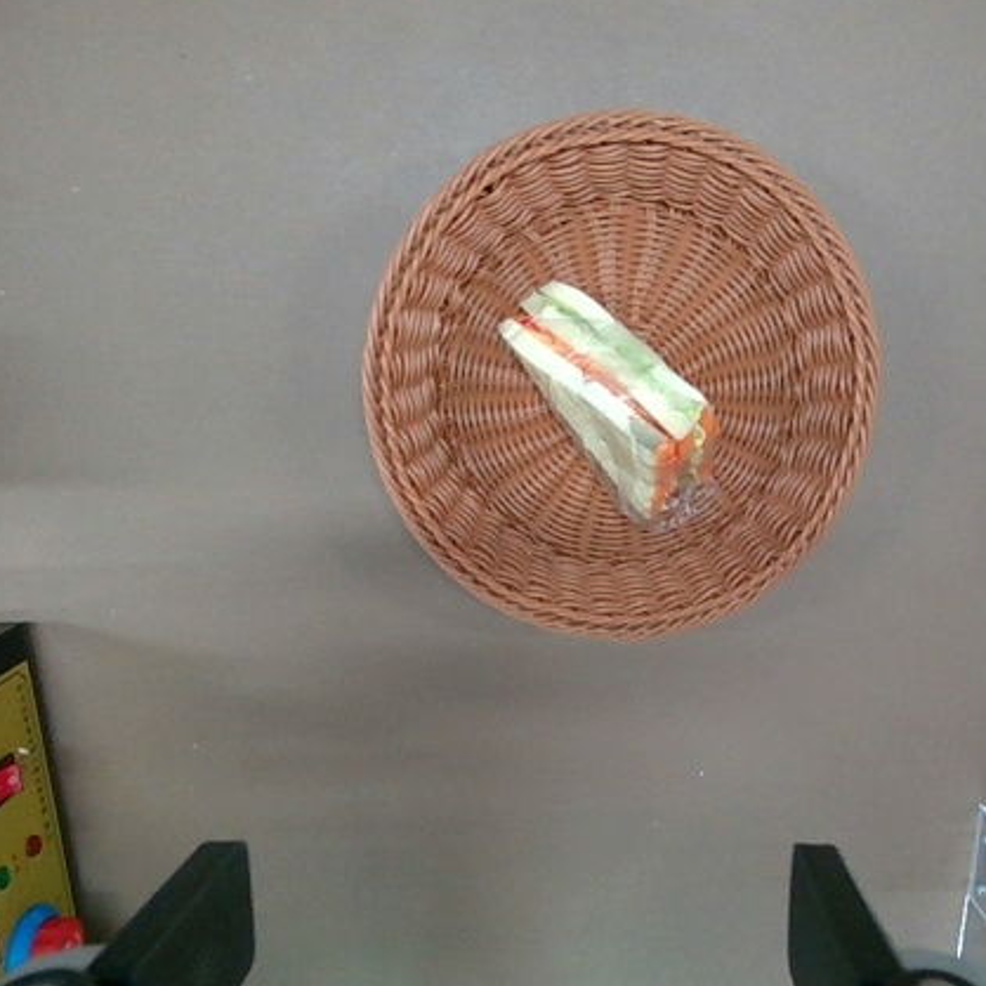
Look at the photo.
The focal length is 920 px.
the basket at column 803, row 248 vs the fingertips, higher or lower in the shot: Higher.
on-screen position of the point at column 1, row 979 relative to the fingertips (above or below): Below.
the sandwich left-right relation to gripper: Right.
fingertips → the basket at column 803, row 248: 44.1 centimetres.
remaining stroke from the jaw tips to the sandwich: 32.1 centimetres.
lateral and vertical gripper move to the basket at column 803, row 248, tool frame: Right 13.1 centimetres; up 16.9 centimetres.
